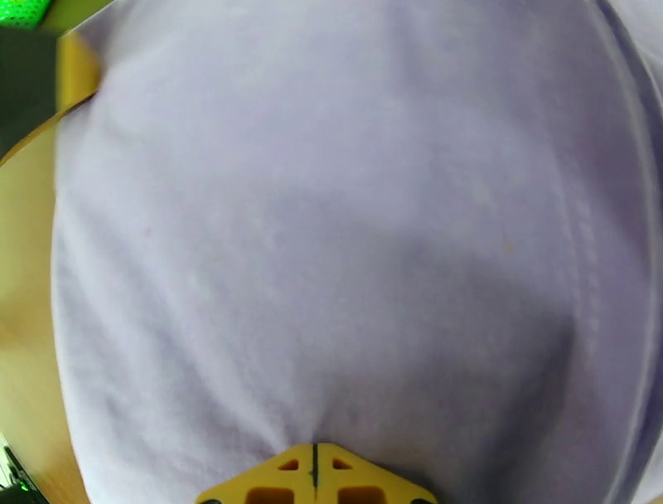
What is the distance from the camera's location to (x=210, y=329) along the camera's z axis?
10.4 centimetres

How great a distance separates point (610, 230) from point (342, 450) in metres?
0.09

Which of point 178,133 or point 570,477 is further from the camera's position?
point 178,133

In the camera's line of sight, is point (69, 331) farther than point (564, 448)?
Yes

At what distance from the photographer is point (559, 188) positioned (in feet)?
0.22

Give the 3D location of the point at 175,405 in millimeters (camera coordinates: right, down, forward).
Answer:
(-52, 47, 111)

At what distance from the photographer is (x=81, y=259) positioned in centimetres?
12.8

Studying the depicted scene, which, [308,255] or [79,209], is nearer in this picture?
[308,255]

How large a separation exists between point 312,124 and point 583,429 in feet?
0.38

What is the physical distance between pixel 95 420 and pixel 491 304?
0.561ft

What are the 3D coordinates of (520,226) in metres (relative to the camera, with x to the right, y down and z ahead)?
(0.047, -0.011, 0.072)

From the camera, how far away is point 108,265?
121 millimetres

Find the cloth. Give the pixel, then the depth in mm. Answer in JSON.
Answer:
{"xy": [331, 232], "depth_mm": 88}

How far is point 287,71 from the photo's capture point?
8.9 centimetres

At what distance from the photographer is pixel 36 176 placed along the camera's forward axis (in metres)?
0.15

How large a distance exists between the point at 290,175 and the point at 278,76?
3.2cm

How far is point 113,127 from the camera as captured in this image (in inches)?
4.62

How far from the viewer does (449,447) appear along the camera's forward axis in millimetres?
79
